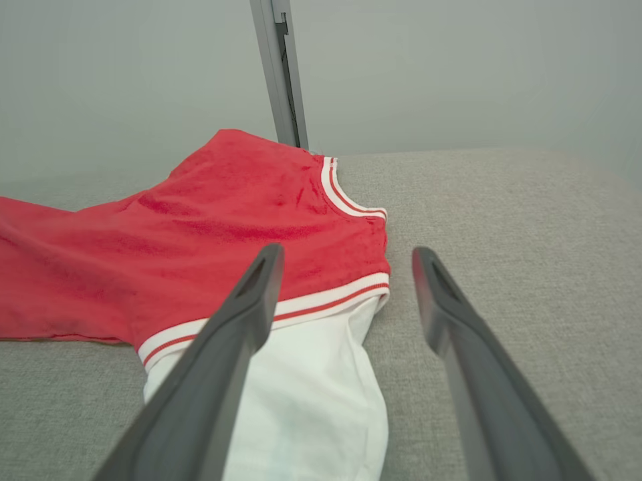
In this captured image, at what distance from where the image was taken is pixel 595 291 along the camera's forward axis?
8.17 inches

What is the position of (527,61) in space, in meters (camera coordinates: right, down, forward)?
(0.377, -0.329, 0.554)

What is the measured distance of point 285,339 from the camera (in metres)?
0.199

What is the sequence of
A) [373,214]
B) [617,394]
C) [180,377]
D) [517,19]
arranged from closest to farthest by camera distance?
[180,377] < [617,394] < [373,214] < [517,19]

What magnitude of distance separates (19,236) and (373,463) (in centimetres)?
30.0

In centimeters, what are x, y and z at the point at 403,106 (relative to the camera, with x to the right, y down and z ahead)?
(16.4, -26.7, 63.2)

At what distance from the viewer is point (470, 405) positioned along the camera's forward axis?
0.065 metres

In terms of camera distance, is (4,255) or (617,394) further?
(4,255)

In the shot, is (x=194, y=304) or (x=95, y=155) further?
(x=95, y=155)

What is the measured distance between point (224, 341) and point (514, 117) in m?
0.733

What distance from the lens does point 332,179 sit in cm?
33.6

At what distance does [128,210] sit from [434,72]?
554mm

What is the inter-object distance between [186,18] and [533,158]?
1.979ft

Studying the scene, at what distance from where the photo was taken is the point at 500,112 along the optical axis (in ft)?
2.022

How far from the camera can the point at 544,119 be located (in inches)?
24.11

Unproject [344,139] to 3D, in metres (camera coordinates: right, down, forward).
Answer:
(0.050, -0.215, 0.690)

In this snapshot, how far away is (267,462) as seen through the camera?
0.155 metres

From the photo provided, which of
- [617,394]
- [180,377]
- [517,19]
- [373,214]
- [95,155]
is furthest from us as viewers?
[95,155]

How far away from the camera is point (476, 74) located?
578 mm

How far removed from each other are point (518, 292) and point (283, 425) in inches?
6.74

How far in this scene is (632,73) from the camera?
21.18 inches

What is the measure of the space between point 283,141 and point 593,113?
2.092 feet

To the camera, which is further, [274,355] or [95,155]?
[95,155]
